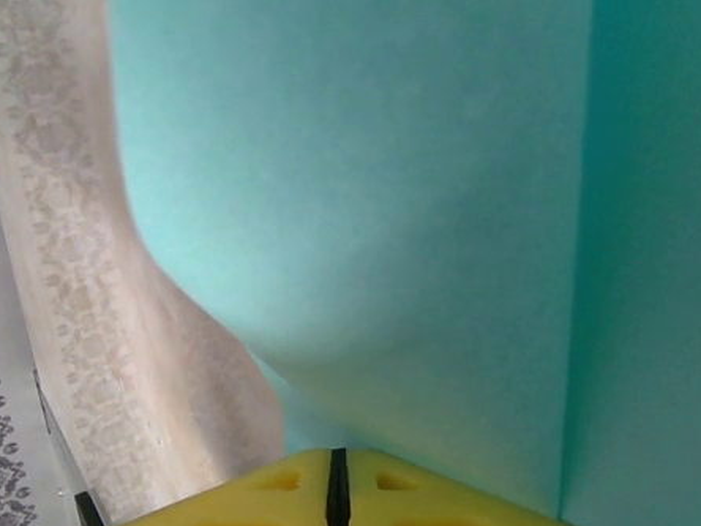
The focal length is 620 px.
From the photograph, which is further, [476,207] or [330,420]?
[330,420]

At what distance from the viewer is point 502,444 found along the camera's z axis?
7.8cm

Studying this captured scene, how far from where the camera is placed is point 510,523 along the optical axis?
6.9 centimetres

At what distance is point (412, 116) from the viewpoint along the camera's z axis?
0.244ft

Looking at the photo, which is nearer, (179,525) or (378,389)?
(179,525)

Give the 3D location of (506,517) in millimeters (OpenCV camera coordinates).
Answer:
(18, 29, 71)

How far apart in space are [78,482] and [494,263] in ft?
1.91

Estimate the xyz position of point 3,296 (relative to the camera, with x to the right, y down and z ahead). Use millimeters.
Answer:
(-356, 34, 629)

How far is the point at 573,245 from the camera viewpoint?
65mm

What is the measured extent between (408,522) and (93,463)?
417 millimetres

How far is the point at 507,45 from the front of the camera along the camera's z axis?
0.06 m

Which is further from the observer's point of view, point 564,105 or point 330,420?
point 330,420

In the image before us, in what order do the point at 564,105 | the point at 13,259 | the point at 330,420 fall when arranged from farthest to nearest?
the point at 13,259, the point at 330,420, the point at 564,105

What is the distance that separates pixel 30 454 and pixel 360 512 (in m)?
0.74

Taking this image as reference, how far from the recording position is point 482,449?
0.264 ft

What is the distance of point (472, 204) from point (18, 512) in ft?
2.62

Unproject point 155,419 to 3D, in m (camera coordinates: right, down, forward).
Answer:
(-0.072, 0.058, 0.229)

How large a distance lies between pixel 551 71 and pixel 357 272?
0.126 ft

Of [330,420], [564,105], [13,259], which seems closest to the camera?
[564,105]

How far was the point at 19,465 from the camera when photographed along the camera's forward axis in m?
0.69

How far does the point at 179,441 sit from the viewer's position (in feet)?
0.68

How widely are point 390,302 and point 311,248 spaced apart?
0.050ft

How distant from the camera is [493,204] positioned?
70 millimetres
